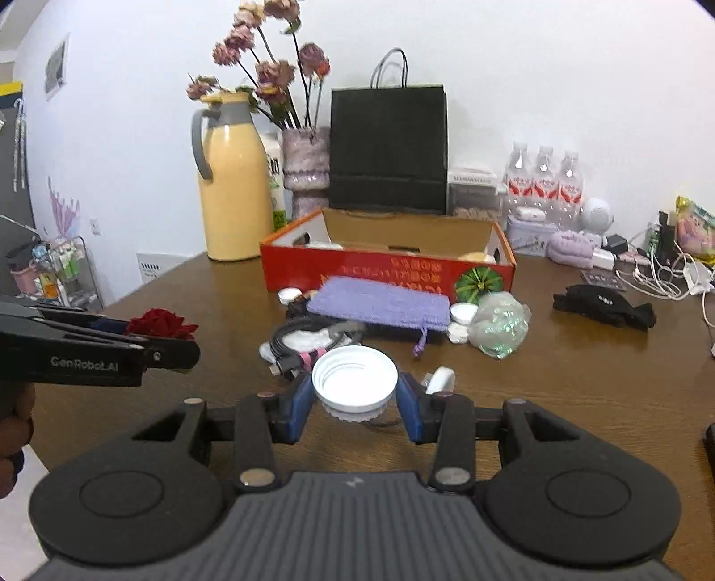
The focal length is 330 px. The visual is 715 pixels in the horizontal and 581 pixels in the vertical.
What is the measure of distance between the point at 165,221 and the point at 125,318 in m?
0.841

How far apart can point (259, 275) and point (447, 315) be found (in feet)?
1.050

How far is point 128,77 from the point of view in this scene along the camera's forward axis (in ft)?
2.792

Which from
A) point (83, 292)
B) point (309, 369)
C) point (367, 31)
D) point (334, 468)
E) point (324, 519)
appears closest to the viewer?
point (324, 519)

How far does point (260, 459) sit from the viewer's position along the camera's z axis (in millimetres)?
62

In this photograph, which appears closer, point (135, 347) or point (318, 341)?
point (135, 347)

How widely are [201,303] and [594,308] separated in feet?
1.774

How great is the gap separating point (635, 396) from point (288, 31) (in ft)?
2.445

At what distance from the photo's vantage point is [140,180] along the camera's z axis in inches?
40.84

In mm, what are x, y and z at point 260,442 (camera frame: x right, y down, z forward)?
(-22, 32, 69)

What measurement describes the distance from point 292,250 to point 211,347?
160mm

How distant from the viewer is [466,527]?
4.2 cm

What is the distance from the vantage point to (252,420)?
0.260 ft

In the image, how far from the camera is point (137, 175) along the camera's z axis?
103.3 centimetres

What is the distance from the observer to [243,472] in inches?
2.24

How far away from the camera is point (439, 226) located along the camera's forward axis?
575 mm

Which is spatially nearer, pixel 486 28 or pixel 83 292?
pixel 486 28

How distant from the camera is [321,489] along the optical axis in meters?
0.053

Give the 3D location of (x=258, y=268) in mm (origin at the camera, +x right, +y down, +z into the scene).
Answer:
(-167, -53, 547)

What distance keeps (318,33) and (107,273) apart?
1511 mm

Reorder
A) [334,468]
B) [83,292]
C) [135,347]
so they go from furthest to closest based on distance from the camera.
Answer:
1. [83,292]
2. [334,468]
3. [135,347]

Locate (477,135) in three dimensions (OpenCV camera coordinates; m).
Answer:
(0.270, -0.371, 0.654)

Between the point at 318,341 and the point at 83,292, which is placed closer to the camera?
the point at 318,341
